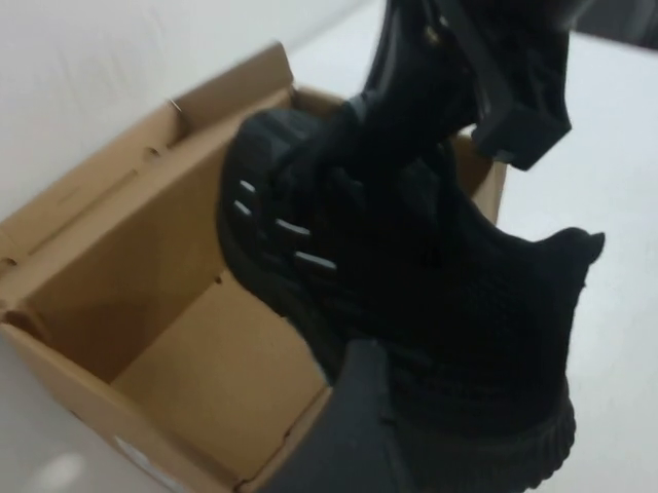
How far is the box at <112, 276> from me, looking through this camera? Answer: Roughly 49 cm.
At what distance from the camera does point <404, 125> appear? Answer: Roughly 24 cm.
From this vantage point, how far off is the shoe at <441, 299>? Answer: Roughly 25 cm.
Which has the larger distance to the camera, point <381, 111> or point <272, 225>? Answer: Point <272, 225>.
